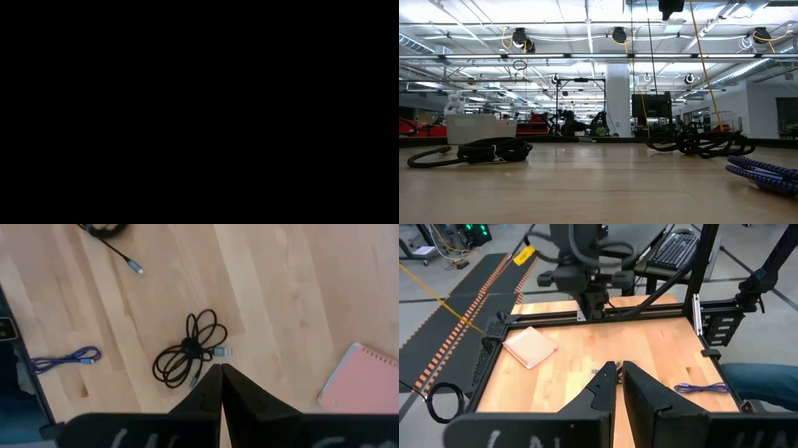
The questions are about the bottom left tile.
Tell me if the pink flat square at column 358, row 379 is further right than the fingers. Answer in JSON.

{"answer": true}

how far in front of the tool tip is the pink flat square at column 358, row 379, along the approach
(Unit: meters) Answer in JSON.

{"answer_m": 0.201}

